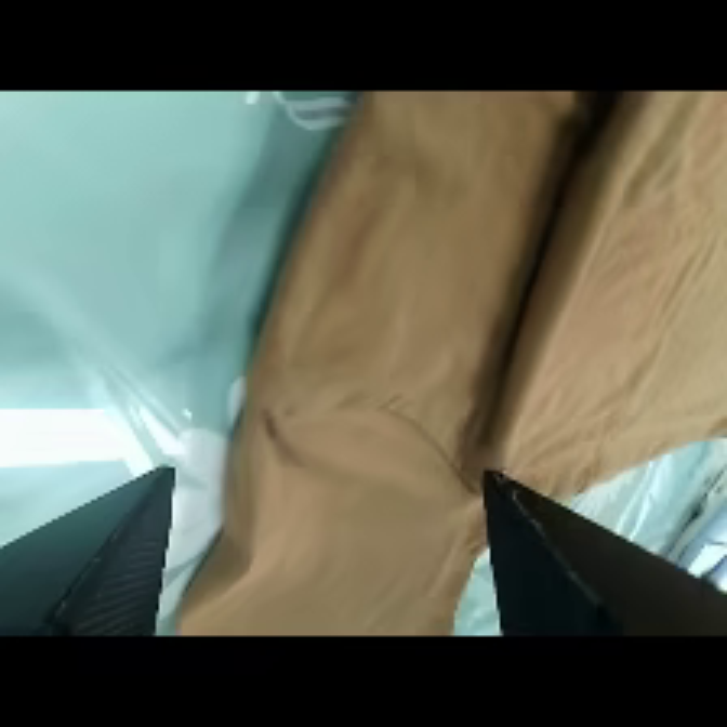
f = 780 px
I'm trying to figure out how much farther back the point at (705, 309) is than the point at (339, 449). Any idea? I need it in mm. No need to be exact.
about 190 mm

I'm trying to figure out how much farther back the point at (274, 410) is than the point at (76, 394). Any idea? I need it in mm. No need to be exact.
about 49 mm

I'm trying to figure out how much farther back the point at (381, 559) is than the point at (124, 397). Any idea? I need it in mm. No need to be exact.
about 143 mm

